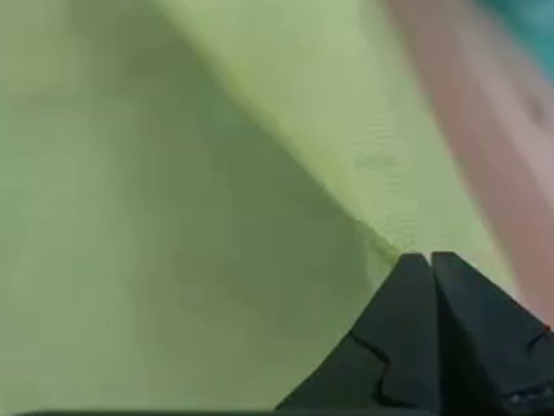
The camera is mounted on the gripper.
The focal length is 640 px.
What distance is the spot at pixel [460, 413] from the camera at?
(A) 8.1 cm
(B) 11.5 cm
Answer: (A) 8.1 cm
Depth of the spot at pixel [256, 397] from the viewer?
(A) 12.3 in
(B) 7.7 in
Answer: (B) 7.7 in
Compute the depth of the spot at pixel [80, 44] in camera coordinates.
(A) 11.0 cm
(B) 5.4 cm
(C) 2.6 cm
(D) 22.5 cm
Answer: (D) 22.5 cm
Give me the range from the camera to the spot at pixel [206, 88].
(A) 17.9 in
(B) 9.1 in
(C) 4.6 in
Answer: (B) 9.1 in
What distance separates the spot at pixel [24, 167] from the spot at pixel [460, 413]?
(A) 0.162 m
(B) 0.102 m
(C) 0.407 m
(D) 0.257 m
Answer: (A) 0.162 m
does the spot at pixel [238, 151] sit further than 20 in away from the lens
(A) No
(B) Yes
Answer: (A) No
